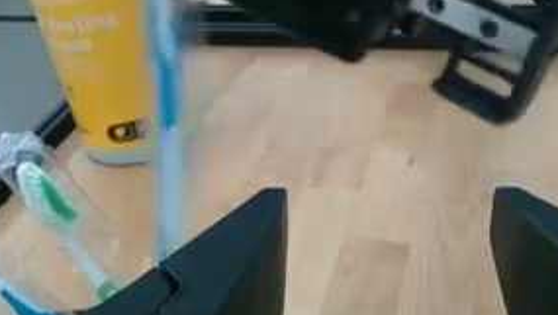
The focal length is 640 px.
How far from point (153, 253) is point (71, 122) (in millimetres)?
213

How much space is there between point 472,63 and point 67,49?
1.232 ft

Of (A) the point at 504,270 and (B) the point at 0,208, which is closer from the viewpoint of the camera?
(A) the point at 504,270

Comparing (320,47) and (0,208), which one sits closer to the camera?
(320,47)

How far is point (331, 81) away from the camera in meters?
0.640

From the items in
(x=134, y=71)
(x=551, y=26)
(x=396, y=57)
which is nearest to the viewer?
(x=551, y=26)

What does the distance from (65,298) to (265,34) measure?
0.372 meters

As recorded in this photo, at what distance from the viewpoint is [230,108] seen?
0.628m

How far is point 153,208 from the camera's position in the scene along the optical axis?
1.720 feet

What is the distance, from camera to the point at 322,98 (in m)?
0.615

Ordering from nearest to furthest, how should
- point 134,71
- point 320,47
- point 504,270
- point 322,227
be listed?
point 504,270
point 320,47
point 322,227
point 134,71

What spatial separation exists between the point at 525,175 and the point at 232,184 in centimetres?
23.5

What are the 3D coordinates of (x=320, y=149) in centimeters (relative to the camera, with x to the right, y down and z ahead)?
(3.7, -0.8, 55.2)

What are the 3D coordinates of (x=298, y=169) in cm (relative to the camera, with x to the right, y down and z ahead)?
(1.7, 0.9, 53.4)

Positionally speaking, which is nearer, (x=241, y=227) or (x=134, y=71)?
(x=241, y=227)

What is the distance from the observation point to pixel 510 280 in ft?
0.318

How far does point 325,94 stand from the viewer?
62.1cm

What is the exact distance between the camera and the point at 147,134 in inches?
21.93

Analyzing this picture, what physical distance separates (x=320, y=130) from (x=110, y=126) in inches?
7.15

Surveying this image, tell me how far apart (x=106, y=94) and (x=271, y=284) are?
46.6 cm

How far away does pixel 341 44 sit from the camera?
0.218 metres

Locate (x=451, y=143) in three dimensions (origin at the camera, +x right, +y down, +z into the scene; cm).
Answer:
(14.6, -1.2, 52.8)

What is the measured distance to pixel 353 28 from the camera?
0.216 meters
